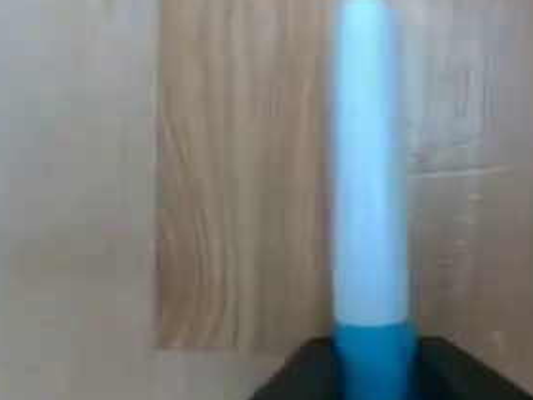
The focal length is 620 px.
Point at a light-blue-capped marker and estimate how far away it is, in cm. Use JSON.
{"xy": [373, 333], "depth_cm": 9.3}
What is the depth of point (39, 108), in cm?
9.3
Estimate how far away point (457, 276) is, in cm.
10.3
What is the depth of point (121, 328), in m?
0.10
